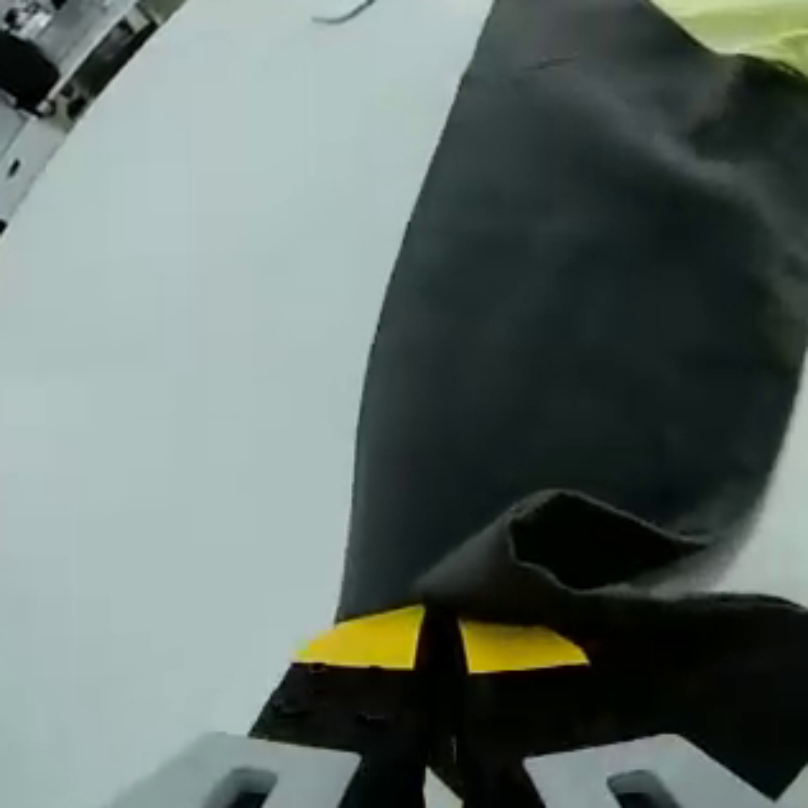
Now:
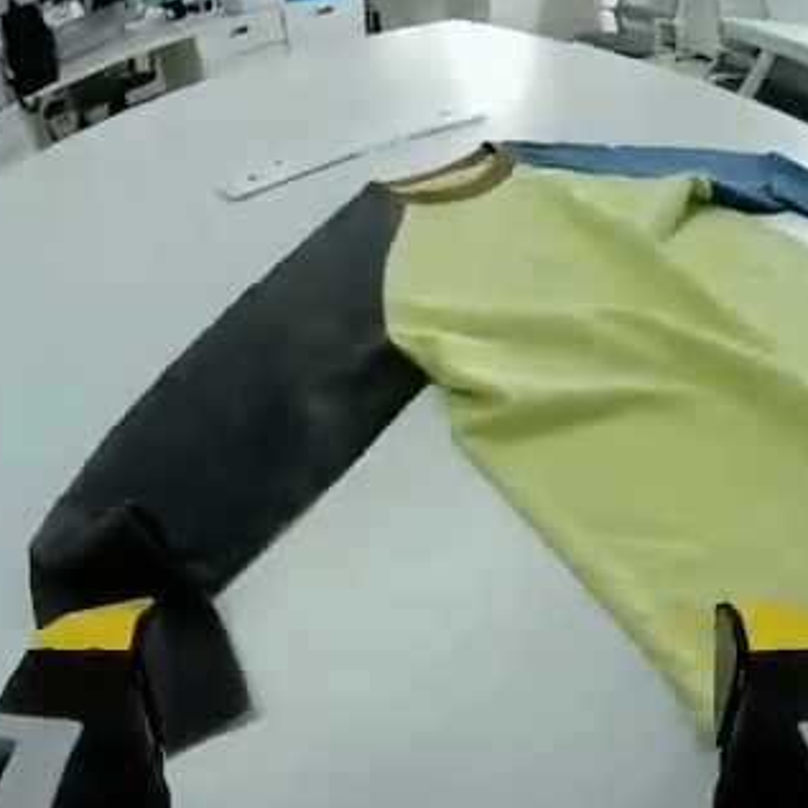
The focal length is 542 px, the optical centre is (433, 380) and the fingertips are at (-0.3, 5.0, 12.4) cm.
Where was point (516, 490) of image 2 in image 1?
out of view
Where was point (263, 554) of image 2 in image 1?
[789, 437]
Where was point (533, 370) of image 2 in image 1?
out of view
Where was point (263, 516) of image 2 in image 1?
[763, 378]
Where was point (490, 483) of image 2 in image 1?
out of view
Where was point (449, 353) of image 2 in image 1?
out of view
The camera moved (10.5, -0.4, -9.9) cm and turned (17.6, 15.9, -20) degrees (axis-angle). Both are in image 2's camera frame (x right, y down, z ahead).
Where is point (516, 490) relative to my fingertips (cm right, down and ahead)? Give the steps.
Same point in image 1: out of view, so can't triangulate
Depth by eye: about 22.0 cm
Right of the camera = (x - centre x) * depth / focal length = (516 - 433) * 22.0 / 542 = 3.4 cm
Down from the camera = (y - centre y) * depth / focal length = (490 - 380) * 22.0 / 542 = 4.5 cm
Offset = (right, down, depth) - fingertips = (3.4, 4.5, 22.0) - (-0.3, 5.0, 12.4) = (3.7, -0.5, 9.6) cm
Between the fingers? no
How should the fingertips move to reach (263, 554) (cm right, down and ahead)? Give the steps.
Same point in image 1: (789, 437)
Lens distortion: too large to triangulate
Depth by eye: about 20.6 cm
Right of the camera: about -7.0 cm
Down from the camera: about 7.1 cm
Offset = (right, down, depth) - fingertips = (-7.0, 7.1, 20.6) - (-0.3, 5.0, 12.4) = (-6.7, 2.1, 8.2) cm
Between the fingers? no
